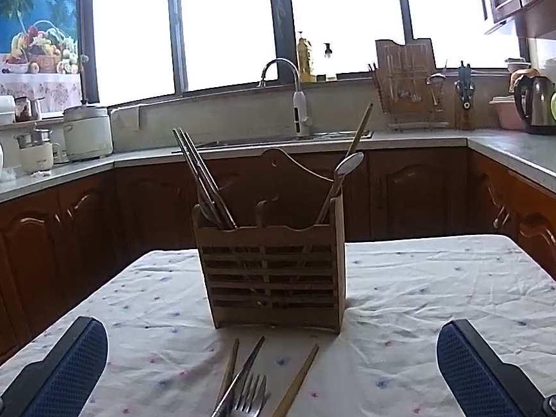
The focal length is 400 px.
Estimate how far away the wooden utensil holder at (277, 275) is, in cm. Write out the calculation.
True size: about 14.7 cm
Edge pixels: (203, 273), (344, 264)
Size in pixels = sqrt((344 - 203)^2 + (273 - 264)^2) = 141 px
Depth = focal length * true size / size in pixels = 400 * 14.7 / 141 = 41.7 cm
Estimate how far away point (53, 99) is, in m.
2.077
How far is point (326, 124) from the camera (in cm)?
190.2
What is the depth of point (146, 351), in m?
0.383
